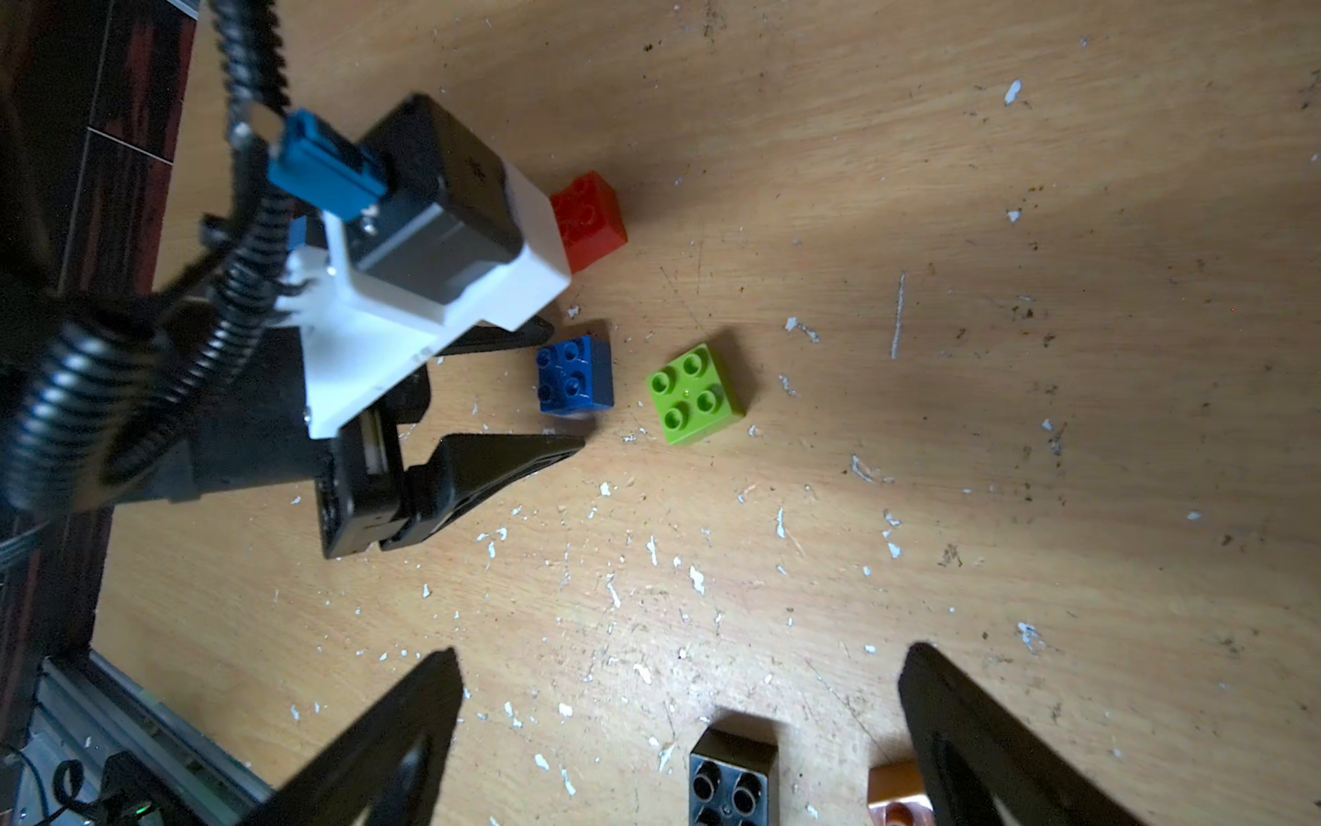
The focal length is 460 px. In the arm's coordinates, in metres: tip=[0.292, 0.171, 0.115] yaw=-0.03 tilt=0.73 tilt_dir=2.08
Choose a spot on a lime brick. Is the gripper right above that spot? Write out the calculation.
Lime brick: at (690, 388)
Where the gripper would land: (777, 577)
Gap right in the picture: about -0.031 m
Gap up in the picture: about 0.073 m
Picture right, in the arm's axes = (cos(yaw), sin(yaw)) = (cos(-0.03), sin(-0.03)) = (1.000, -0.030)
Picture up, in the arm's axes = (-sin(yaw), cos(yaw)) = (0.030, 1.000)
Move = gap right * picture right + gap up * picture up = -0.031 * (1.000, -0.030) + 0.073 * (0.030, 1.000) = (-0.029, 0.074) m
New position = tip + move = (0.292, 0.171) + (-0.029, 0.074) = (0.263, 0.245) m
Length of the move = sqrt((-0.029)^2 + 0.074^2) = 0.079 m
Lined up (within 0.02 m)? 0.079 >= 0.02, so no
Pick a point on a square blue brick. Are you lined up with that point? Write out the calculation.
Square blue brick: at (575, 385)
Where the gripper would land: (777, 577)
Gap right in the picture: about -0.090 m
Gap up in the picture: about 0.078 m
Picture right, in the arm's axes = (cos(yaw), sin(yaw)) = (cos(-0.03), sin(-0.03)) = (1.000, -0.030)
Picture up, in the arm's axes = (-sin(yaw), cos(yaw)) = (0.030, 1.000)
Move = gap right * picture right + gap up * picture up = -0.090 * (1.000, -0.030) + 0.078 * (0.030, 1.000) = (-0.088, 0.081) m
New position = tip + move = (0.292, 0.171) + (-0.088, 0.081) = (0.204, 0.252) m
Length of the move = sqrt((-0.088)^2 + 0.081^2) = 0.120 m
Lined up (within 0.02 m)? 0.120 >= 0.02, so no
